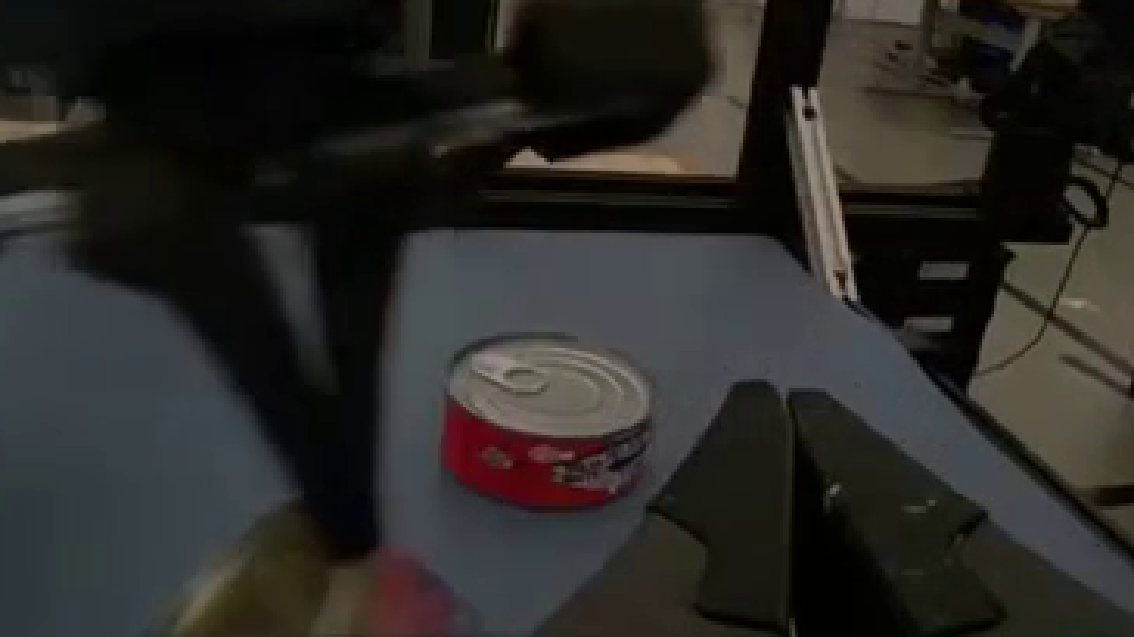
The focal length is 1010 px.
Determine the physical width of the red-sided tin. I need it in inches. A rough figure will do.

approximately 3 inches

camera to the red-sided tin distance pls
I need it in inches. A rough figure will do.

approximately 16 inches

